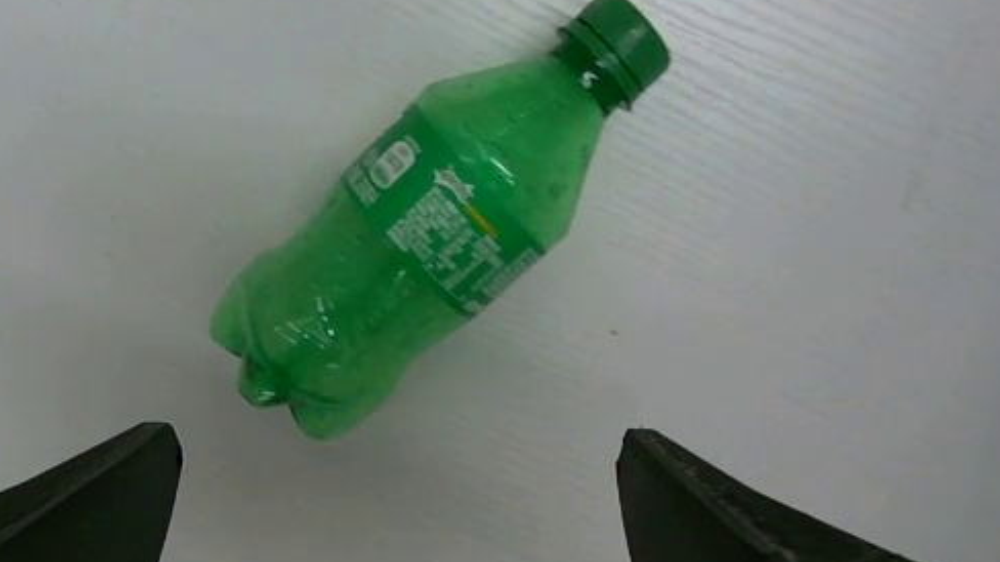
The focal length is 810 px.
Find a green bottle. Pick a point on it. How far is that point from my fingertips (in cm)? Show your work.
Where the fingertips would meet: at (394, 445), depth ≈ 14.9 cm
Green bottle: at (427, 243), depth ≈ 22.6 cm
Forward = object depth − fingertip depth = 22.6 − 14.9 = 7.7 cm
Right of the fingertips ≈ 0.7 cm
Down from the fingertips ≈ -4.8 cm
Distance = √(forward² + right² + down²) = √(7.7² + 0.7² + (-4.8)²) = 9.1 cm
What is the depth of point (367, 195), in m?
0.230
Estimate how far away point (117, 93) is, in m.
0.274
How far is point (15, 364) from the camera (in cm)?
30.4
